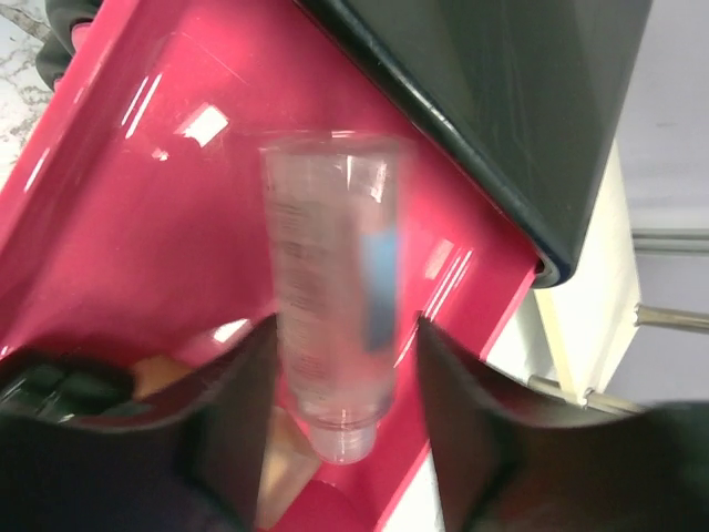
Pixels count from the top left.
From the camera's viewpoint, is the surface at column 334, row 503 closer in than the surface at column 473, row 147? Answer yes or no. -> no
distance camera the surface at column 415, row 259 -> 184 mm
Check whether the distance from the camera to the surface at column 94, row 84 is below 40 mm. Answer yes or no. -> no
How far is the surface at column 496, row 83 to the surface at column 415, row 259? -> 80 mm
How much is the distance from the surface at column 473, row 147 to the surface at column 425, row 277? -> 81 mm
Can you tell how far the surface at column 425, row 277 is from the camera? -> 191 mm
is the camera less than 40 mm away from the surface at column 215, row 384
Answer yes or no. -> no
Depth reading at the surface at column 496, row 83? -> 123 mm
